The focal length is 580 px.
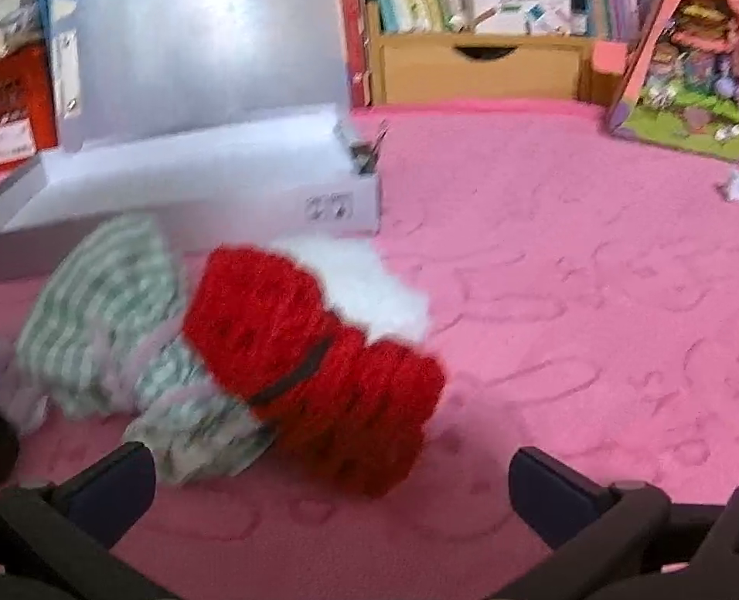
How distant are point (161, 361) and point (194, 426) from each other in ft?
0.080

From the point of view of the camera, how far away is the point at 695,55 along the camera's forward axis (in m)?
0.468

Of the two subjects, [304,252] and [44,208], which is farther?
[44,208]

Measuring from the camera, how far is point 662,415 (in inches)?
7.95

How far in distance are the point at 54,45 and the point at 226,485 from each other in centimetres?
56.3

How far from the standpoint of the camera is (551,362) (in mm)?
235

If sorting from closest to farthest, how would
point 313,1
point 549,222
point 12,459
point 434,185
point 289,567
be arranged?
point 289,567, point 12,459, point 549,222, point 434,185, point 313,1

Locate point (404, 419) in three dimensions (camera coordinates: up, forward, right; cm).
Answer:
(-3.4, 16.2, 1.0)

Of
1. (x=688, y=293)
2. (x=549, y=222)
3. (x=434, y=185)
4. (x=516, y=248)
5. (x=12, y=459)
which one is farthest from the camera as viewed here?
(x=434, y=185)

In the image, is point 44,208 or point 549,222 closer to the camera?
point 549,222

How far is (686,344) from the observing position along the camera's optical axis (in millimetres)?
240

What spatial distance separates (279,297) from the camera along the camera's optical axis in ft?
0.535

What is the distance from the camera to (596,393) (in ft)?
0.710

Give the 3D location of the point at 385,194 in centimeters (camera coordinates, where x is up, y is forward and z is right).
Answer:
(7.6, 41.0, 1.2)

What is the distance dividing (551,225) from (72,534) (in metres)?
0.335

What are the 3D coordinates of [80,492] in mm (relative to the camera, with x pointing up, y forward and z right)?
(-35, 91, -52)

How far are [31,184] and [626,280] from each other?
0.488 metres

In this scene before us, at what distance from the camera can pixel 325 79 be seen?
58.4cm

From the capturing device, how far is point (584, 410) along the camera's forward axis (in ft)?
0.685

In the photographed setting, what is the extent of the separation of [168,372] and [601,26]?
0.643 meters

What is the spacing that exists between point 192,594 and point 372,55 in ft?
1.892

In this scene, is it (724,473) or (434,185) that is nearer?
(724,473)

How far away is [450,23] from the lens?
635mm
